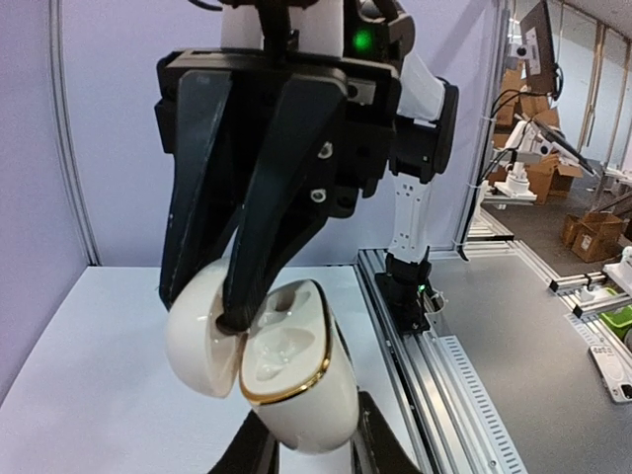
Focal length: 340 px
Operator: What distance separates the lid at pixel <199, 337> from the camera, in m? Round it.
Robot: 0.07 m.
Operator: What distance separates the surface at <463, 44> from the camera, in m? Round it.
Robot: 0.65 m.
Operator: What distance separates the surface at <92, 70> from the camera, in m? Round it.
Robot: 0.59 m.
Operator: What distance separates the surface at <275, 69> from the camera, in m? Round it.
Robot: 0.11 m.
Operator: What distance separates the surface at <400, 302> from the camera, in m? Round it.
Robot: 0.68 m.
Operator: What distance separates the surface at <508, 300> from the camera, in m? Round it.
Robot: 0.71 m.
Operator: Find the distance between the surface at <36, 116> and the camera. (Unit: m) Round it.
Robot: 0.53 m.
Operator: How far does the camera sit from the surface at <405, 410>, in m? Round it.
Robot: 0.47 m.
